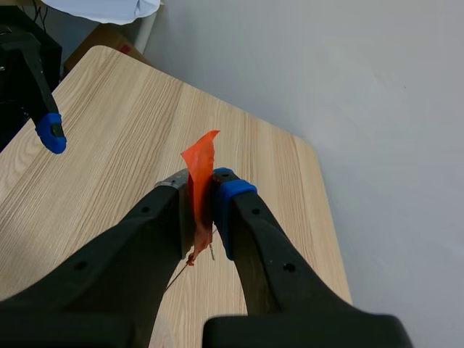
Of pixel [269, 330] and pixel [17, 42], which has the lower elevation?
It's pixel [17, 42].
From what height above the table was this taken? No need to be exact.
The camera is at 377 mm.
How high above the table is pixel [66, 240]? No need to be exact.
Its height is 0 mm.
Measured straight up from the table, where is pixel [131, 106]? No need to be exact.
Its height is 0 mm.
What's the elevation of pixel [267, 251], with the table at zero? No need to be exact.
It's 323 mm up.
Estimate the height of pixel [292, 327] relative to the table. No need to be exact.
It's 340 mm up.
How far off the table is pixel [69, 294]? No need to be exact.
Its height is 312 mm.
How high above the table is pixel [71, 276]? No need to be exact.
Its height is 309 mm.
